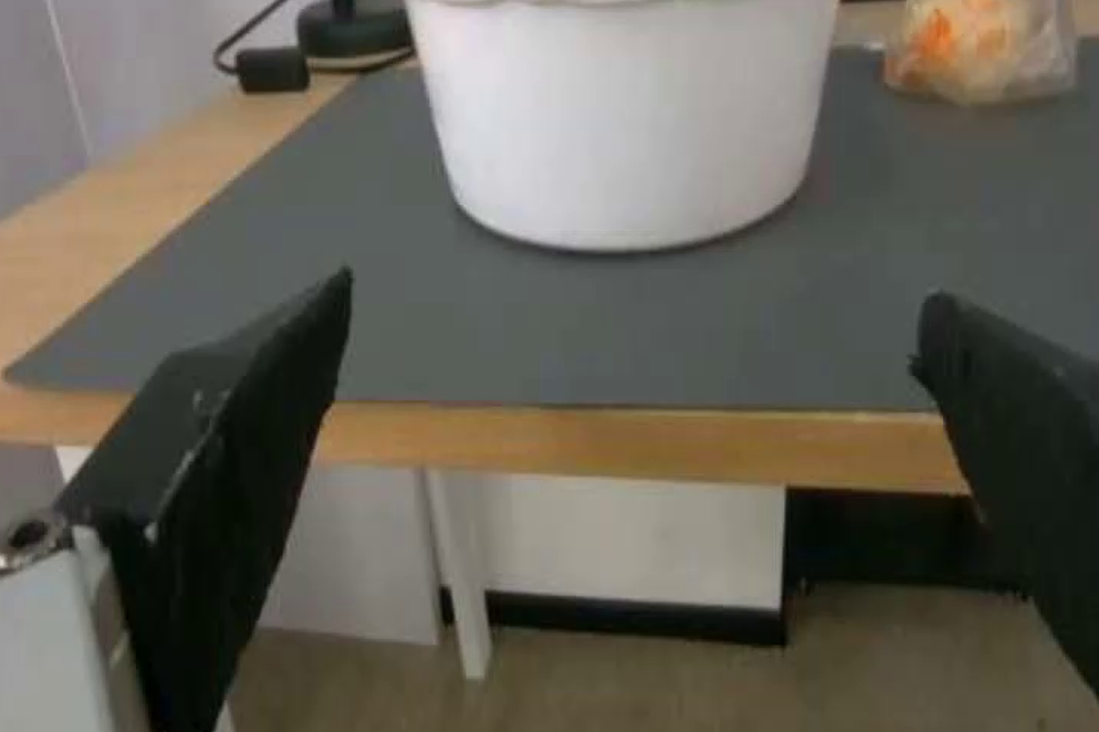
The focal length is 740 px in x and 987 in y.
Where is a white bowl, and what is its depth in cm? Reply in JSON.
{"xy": [624, 60], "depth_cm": 28.6}
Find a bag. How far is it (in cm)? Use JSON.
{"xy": [986, 37], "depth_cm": 42.6}
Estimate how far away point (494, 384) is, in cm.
27.2
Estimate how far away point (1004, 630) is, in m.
1.12
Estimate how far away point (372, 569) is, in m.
1.15
